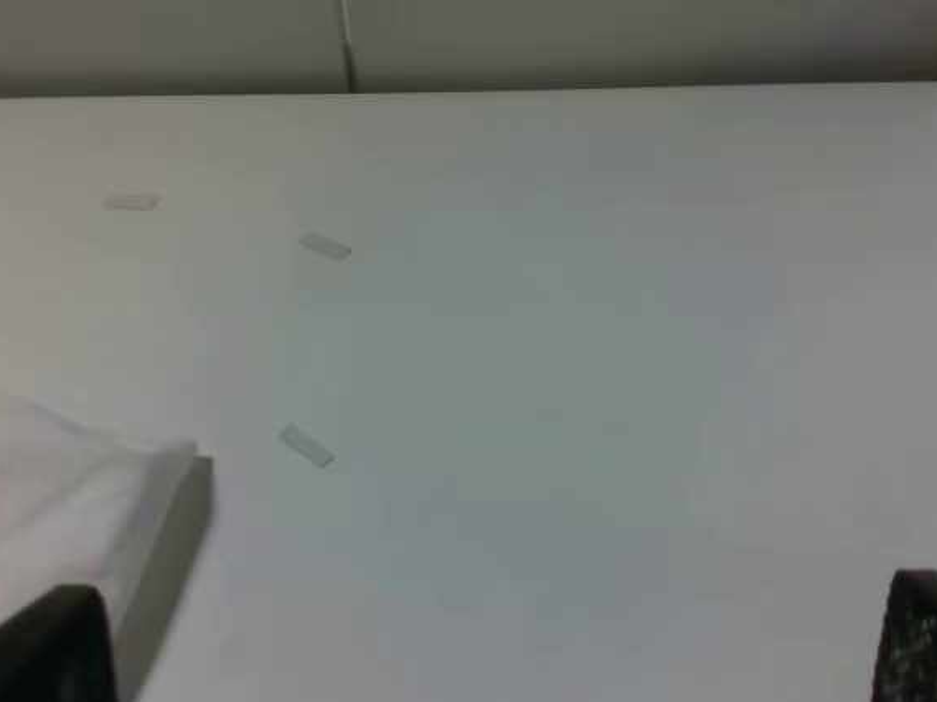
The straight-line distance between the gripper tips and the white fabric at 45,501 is 31cm.
